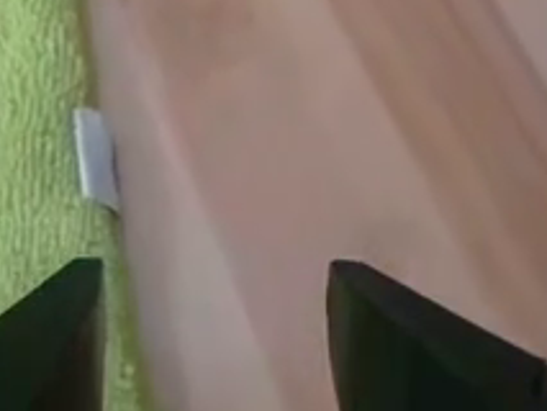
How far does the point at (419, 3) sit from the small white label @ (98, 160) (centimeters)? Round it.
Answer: roughly 8 centimeters
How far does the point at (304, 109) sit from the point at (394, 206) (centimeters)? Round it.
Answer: roughly 3 centimeters
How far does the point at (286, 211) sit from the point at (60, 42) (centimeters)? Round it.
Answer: roughly 6 centimeters
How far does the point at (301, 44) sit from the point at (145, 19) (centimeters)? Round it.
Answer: roughly 3 centimeters
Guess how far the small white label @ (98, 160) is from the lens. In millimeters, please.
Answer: roughly 166 millimeters
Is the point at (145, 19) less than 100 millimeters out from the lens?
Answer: no
